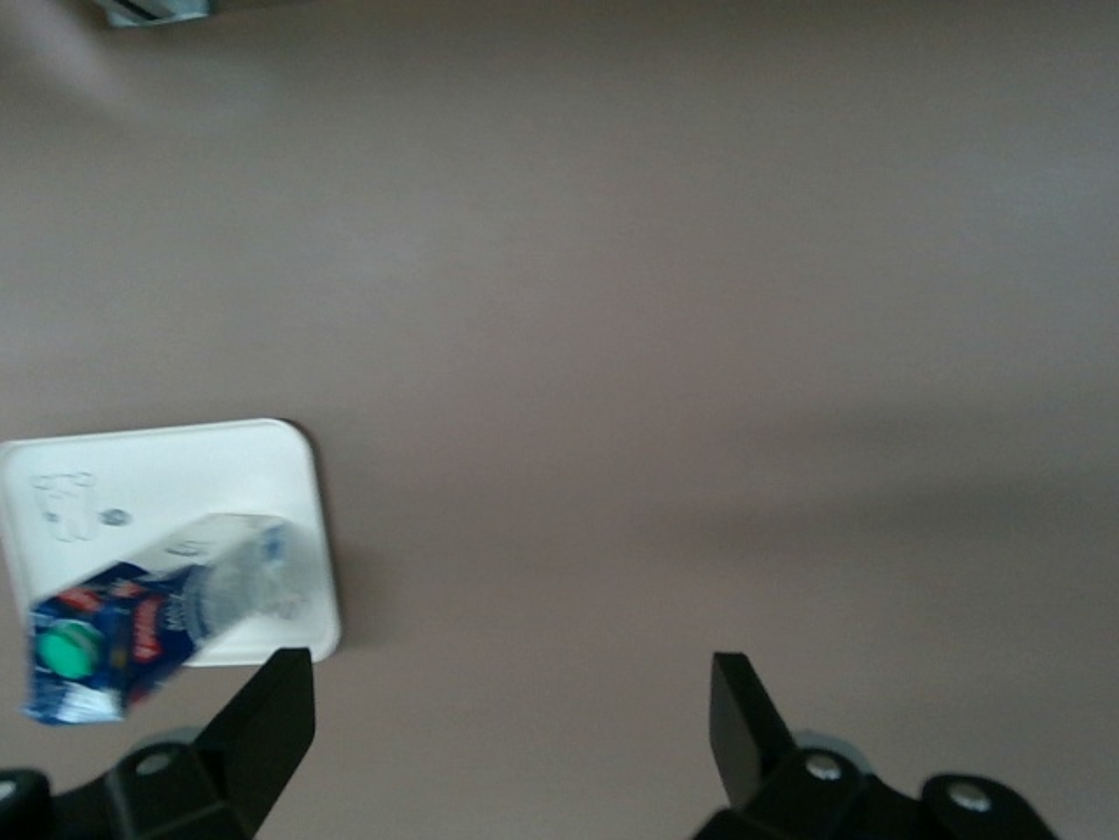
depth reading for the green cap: 40.1cm
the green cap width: 3.6cm
